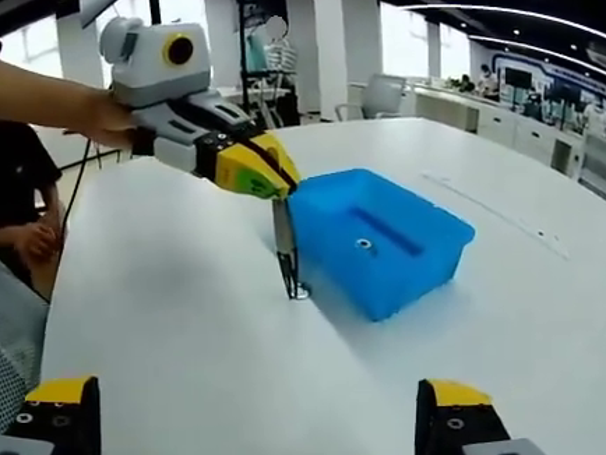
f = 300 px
Let me check the distance from the surface at (439, 49) to the surface at (391, 443).
Answer:
approx. 268.0 in
Given 3 in, is the surface at (391, 443) nearer the camera than that?
Answer:
no
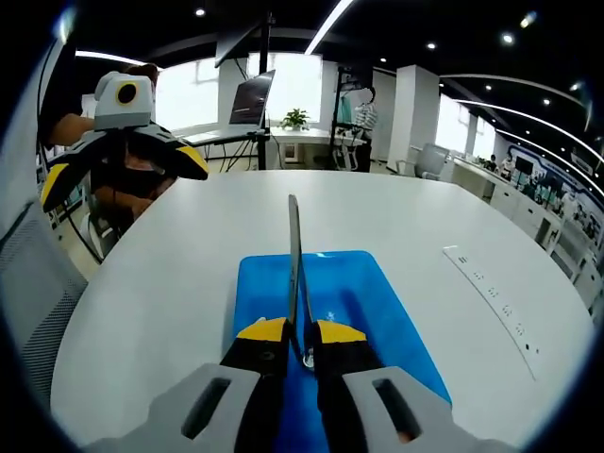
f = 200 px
Let me check the distance from the surface at (455, 257) to the surface at (268, 202).
Answer:
approx. 14.5 in
Given 200 in, is the surface at (398, 157) nearer the camera than that?
Answer:
yes
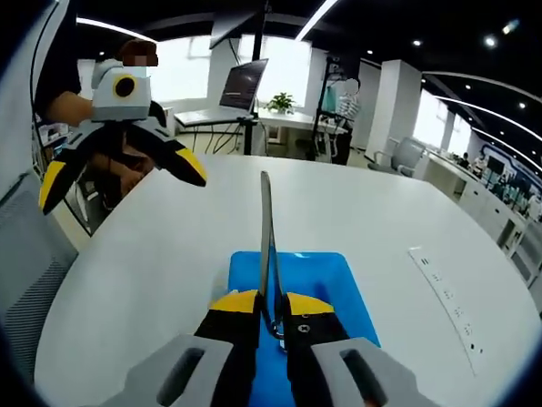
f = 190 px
Let me check the distance from the surface at (202, 212) to the surface at (382, 289).
Answer:
approx. 12.4 in
Given 28 in, is the surface at (202, 212) nearer the camera than that?
Answer:
yes
